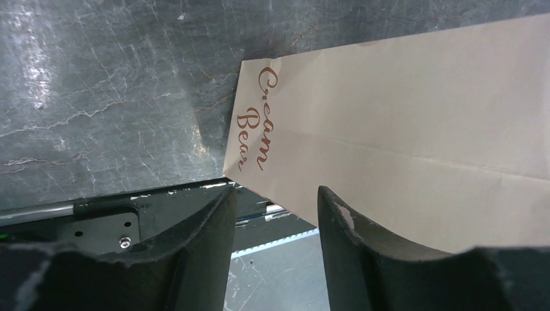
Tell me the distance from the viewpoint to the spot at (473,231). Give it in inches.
Roughly 4.7 in.
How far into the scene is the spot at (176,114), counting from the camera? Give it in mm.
Roughly 259 mm.
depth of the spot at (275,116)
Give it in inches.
Roughly 8.9 in.
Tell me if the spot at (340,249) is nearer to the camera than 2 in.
No.
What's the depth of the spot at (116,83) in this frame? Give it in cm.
Roughly 22.3 cm.
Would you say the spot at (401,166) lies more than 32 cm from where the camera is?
No.
